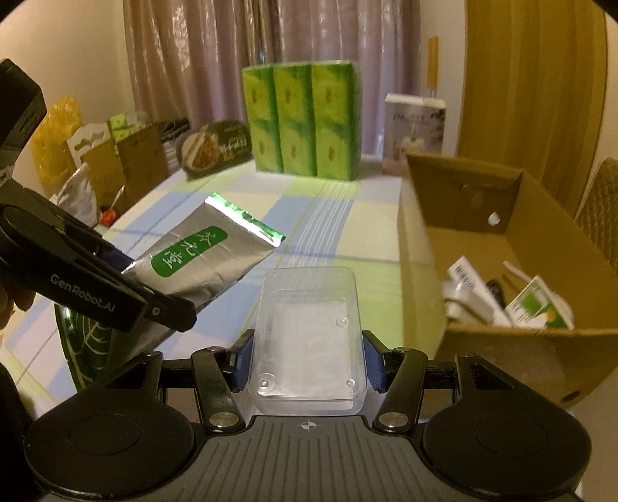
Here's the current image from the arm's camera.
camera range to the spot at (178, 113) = 61.5 inches
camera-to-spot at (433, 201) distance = 16.8 inches
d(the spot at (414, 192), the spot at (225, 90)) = 61.8 inches
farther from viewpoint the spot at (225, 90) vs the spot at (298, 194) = the spot at (225, 90)
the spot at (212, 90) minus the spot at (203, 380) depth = 52.7 inches
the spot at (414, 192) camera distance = 10.8 inches
